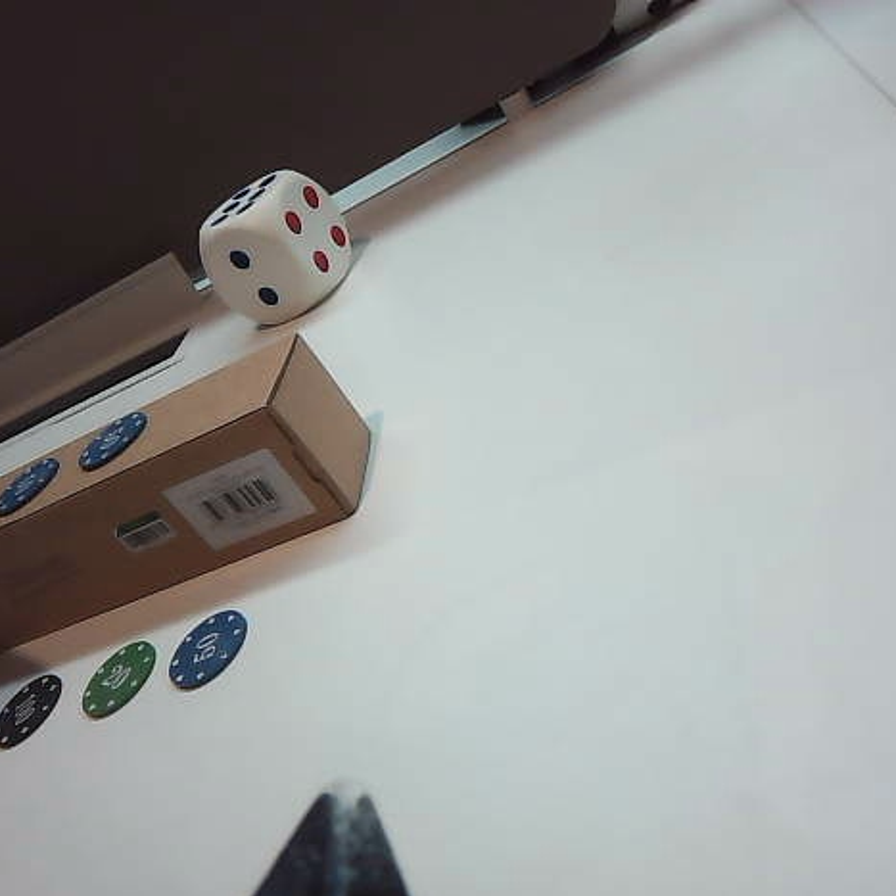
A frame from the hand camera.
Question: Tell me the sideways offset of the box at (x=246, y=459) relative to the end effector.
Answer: The lateral offset of the box at (x=246, y=459) from the gripper fingertips is 3.0 in left.

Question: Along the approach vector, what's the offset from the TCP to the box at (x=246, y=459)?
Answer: Ignoring sideways offset, the box at (x=246, y=459) is ahead of the fingertips along the gripper's pointing direction by 10.3 in.

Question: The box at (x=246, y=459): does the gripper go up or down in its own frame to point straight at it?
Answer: In gripper coordinates, the vertical direction toward the box at (x=246, y=459) is down.

